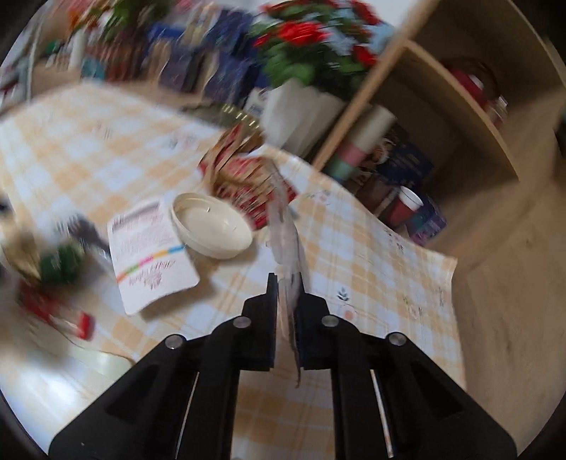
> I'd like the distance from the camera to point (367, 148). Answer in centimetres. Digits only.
41.3
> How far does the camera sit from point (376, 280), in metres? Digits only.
0.312
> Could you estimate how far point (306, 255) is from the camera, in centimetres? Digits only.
27.9
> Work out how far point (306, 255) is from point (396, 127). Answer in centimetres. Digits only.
47.8
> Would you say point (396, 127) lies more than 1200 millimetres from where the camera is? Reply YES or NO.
NO
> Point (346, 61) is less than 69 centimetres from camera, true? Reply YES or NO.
YES
